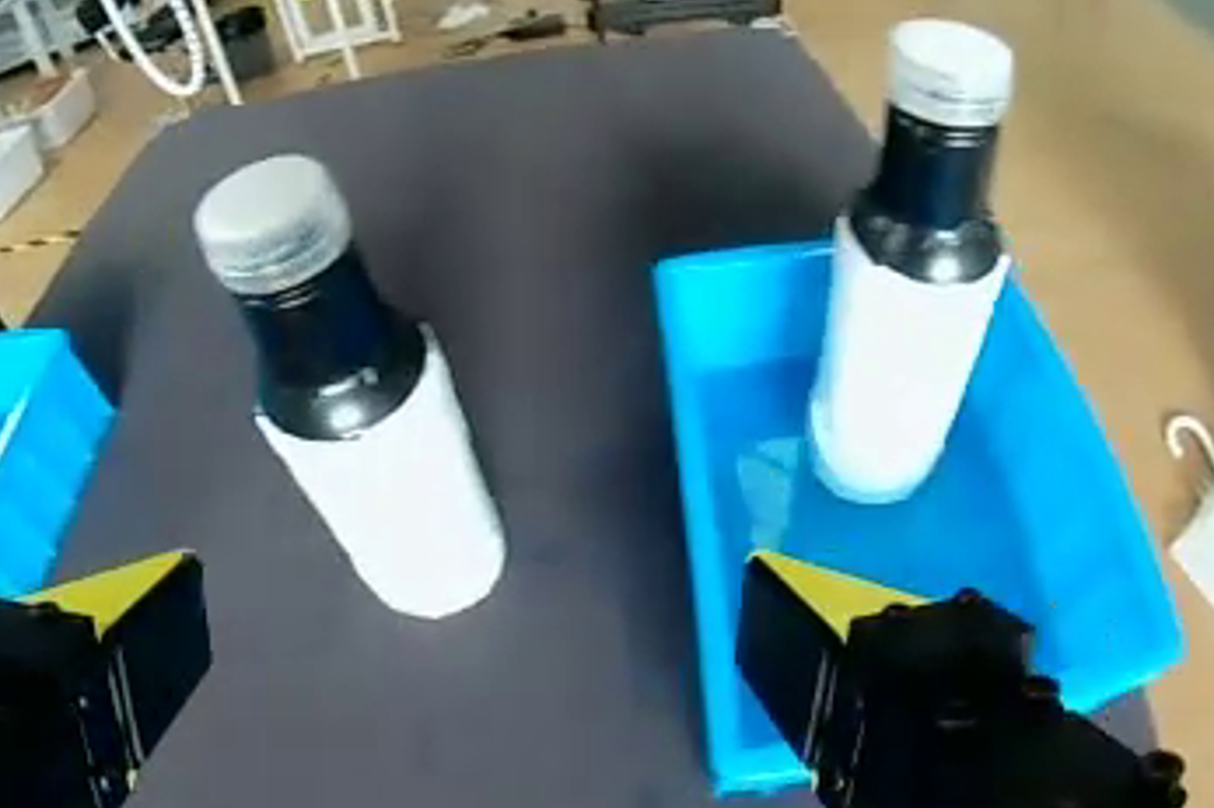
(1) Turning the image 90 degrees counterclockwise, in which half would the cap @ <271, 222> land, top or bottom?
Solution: Bottom.
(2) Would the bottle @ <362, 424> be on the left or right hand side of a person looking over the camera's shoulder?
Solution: Left.
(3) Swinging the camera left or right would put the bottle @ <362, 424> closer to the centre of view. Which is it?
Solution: Left.
